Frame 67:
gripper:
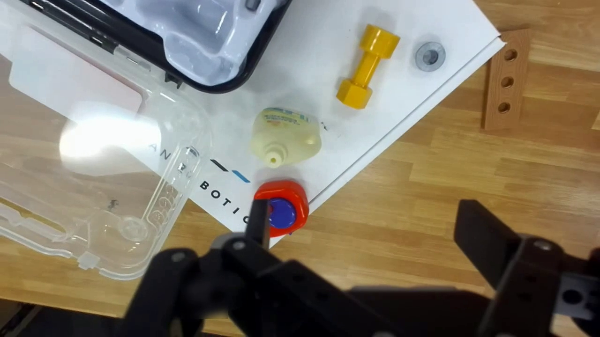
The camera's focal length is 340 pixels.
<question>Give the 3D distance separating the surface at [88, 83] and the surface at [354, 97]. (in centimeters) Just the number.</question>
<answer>24.7</answer>
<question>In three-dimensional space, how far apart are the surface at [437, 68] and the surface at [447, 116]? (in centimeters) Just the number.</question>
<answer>15.5</answer>
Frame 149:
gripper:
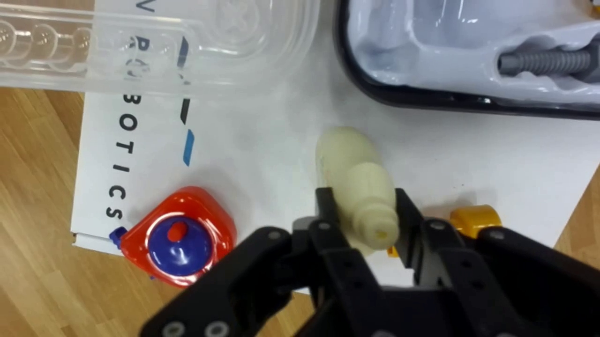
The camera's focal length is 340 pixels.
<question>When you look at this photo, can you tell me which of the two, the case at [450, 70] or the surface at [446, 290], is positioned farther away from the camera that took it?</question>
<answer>case at [450, 70]</answer>
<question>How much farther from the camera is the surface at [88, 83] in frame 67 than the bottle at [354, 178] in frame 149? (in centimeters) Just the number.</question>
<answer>16.9</answer>
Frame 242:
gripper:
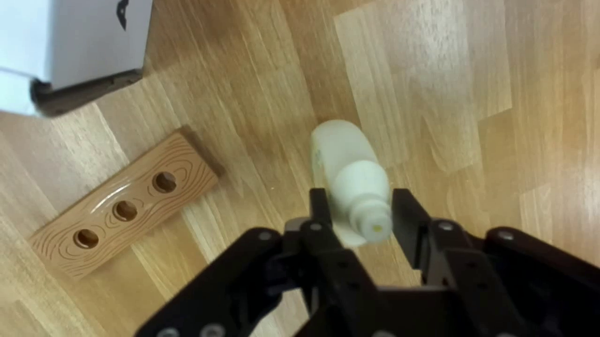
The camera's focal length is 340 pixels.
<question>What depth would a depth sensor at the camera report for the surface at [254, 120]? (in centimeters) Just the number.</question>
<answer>20.7</answer>
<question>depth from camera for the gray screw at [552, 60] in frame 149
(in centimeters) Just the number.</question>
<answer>15.5</answer>
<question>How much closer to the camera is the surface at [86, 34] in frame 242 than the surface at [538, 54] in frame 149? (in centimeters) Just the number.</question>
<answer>4.6</answer>
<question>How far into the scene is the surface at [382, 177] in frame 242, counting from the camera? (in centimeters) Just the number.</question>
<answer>15.9</answer>
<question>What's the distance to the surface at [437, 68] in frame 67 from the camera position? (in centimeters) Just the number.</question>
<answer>29.2</answer>
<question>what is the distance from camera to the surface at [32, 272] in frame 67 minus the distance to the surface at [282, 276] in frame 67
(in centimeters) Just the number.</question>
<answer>50.6</answer>
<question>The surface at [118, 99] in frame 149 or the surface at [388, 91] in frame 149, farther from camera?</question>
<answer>surface at [118, 99] in frame 149</answer>
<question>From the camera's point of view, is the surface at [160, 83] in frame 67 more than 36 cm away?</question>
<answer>no</answer>
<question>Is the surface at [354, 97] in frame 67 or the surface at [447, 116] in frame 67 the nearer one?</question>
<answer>surface at [354, 97] in frame 67</answer>
